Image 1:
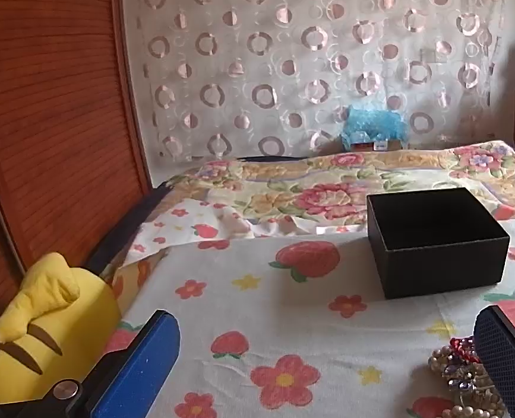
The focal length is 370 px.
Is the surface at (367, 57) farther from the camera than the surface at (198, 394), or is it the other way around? The farther one is the surface at (367, 57).
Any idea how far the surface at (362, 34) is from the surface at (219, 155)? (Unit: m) About 1.15 meters apart.
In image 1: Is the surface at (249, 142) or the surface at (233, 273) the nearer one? That would be the surface at (233, 273).
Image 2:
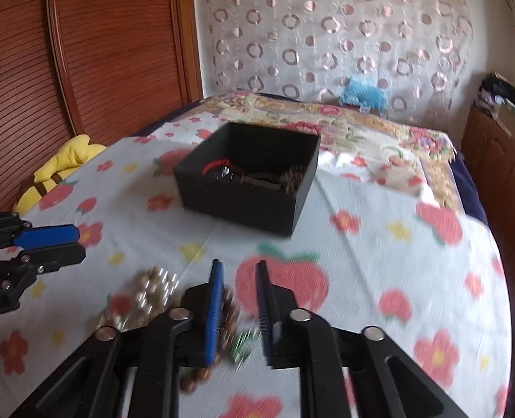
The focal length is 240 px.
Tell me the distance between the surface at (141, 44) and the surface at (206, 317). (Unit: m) ~1.22 meters
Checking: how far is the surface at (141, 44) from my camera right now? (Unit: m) Estimated at 0.83 meters.
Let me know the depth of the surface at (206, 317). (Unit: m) 0.08 meters from the camera.
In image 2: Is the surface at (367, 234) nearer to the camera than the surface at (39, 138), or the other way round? The surface at (367, 234), I think.
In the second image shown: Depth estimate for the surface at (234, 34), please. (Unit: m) Its depth is about 1.71 meters.
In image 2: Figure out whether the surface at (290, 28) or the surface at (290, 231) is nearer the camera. The surface at (290, 231).
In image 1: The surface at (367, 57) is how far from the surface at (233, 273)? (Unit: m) The distance is about 1.93 meters.
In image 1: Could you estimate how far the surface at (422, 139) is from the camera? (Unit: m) About 2.03 meters from the camera.
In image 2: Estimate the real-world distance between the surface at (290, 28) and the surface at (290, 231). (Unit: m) They're about 1.99 meters apart.
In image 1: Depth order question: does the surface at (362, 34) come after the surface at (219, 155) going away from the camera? no
